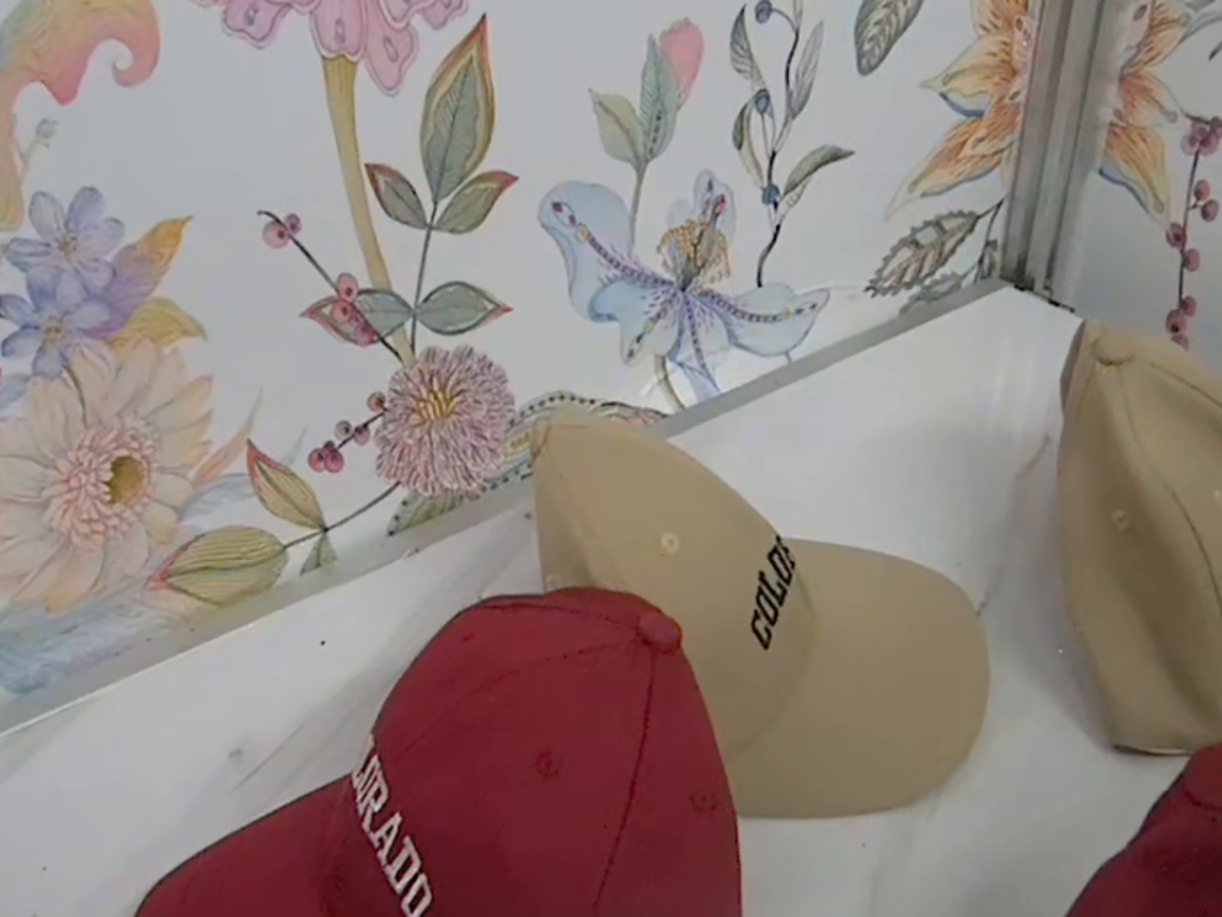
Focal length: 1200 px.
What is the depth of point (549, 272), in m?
0.679
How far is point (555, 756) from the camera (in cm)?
38.7
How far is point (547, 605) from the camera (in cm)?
44.5
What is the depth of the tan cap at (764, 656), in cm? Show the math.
Physical size: about 19.6 cm
Edge pixels: (541, 549), (965, 753)
Size in the image = sqrt((965 - 541)^2 + (753 - 549)^2) = 471 px
Depth = focal length * physical size / size in the image = 1200 * 19.6 / 471 = 49.9 cm
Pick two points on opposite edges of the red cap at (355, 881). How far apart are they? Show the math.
Physical size: about 22.0 cm
Edge pixels: (143, 903), (738, 842)
Size in the image = sqrt((738 - 143)^2 + (903 - 842)^2) = 598 px
